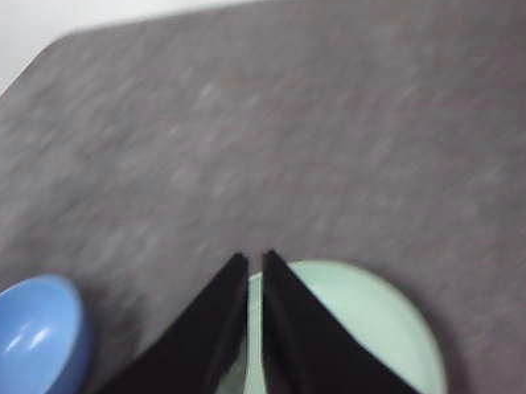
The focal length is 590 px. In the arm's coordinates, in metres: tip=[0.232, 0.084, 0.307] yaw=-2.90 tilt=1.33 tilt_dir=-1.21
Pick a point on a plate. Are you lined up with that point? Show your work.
Plate: pixel (374, 336)
Spot straight below the gripper: below the picture
Offset right in the picture ≈ -0.040 m
Offset up in the picture ≈ 0.163 m
Picture right, in the arm's axes = (cos(yaw), sin(yaw)) = (cos(-2.90), sin(-2.90)) = (-0.971, -0.239)
Picture up, in the arm's axes = (-sin(yaw), cos(yaw)) = (0.239, -0.971)
Move = offset right · picture right + offset up · picture up = -0.040 · (-0.971, -0.239) + 0.163 · (0.239, -0.971) = (0.078, -0.149) m
Goal = tip + move = (0.232, 0.084) + (0.078, -0.149) = (0.310, -0.065) m
Length of the move = √(0.078² + (-0.149)²) = 0.168 m
Lined up (within 0.02 m)? 0.168 ≥ 0.02, so no
